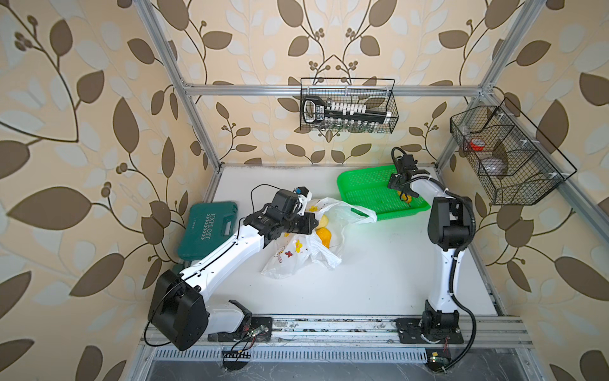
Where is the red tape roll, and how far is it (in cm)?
(477, 144), 82.8 cm
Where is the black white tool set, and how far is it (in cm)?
(316, 109), 85.5 cm
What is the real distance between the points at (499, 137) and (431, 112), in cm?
29.3
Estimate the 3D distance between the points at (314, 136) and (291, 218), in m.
0.596
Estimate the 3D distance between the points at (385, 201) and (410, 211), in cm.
15.4
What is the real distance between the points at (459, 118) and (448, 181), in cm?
44.2
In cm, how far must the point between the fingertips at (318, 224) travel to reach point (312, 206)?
9.7
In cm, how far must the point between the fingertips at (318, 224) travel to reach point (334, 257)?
13.2
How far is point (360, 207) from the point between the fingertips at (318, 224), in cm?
16.7
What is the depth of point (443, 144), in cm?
117.2
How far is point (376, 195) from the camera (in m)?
1.111
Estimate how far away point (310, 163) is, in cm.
127.4
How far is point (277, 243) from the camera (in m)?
0.935
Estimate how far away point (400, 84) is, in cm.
93.9
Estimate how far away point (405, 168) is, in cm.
87.2
